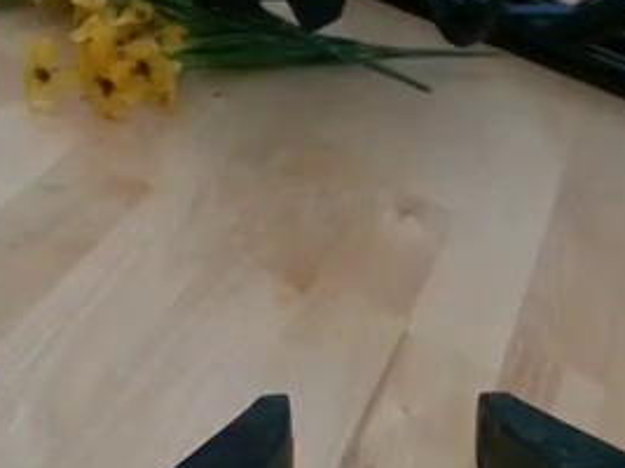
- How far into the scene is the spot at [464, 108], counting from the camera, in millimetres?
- 499 millimetres
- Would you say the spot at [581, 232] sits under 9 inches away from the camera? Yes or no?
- no
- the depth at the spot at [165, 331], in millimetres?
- 314 millimetres
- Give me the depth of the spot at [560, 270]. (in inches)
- 15.6 inches
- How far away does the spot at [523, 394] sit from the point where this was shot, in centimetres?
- 32.7 centimetres
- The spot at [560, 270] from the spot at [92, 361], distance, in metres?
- 0.241 metres
